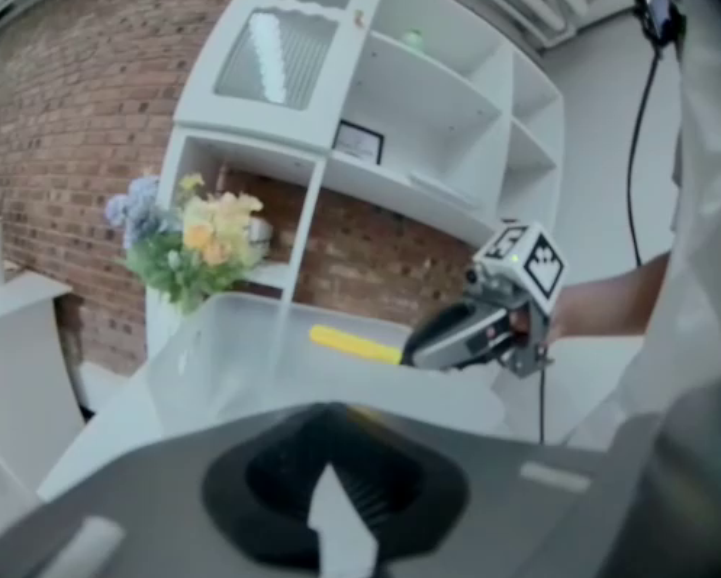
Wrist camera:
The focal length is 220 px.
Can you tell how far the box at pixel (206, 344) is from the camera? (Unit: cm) 25.5 centimeters.
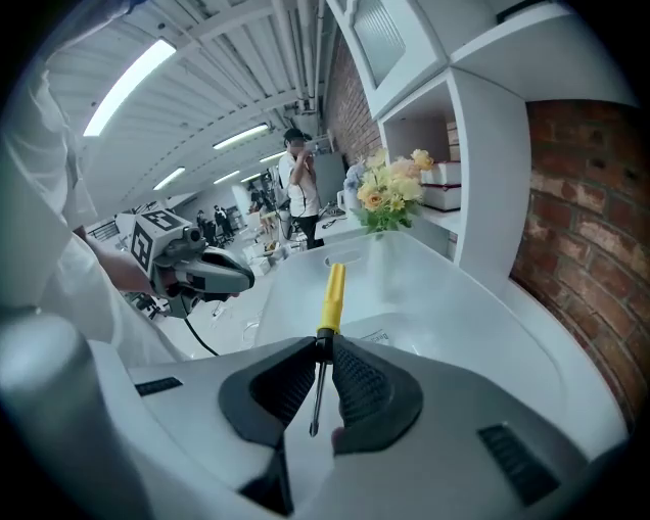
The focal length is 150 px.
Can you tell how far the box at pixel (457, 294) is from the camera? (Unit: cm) 16.6 centimeters.
